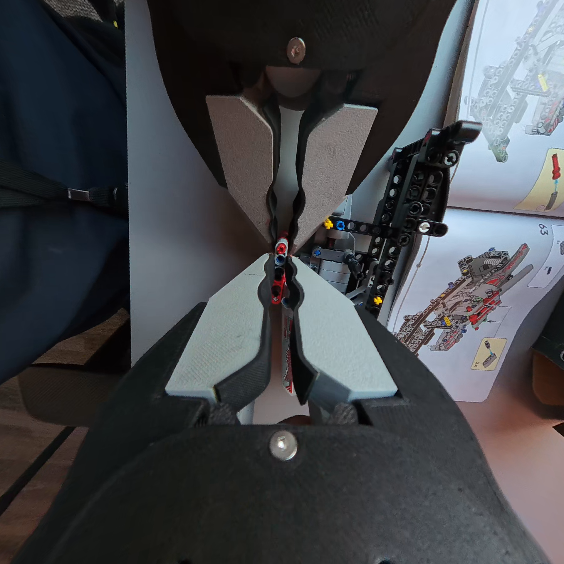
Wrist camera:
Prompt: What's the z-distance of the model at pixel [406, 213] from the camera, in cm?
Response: Approximately 12.7 cm.

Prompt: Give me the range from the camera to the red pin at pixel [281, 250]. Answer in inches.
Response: The camera is 5.6 in from the red pin at pixel [281, 250].

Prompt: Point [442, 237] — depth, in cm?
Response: About 18.1 cm from the camera.

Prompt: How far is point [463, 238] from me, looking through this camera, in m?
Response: Approximately 0.182 m.

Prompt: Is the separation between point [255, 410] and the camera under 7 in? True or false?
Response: false

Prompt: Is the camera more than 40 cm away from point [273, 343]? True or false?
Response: false

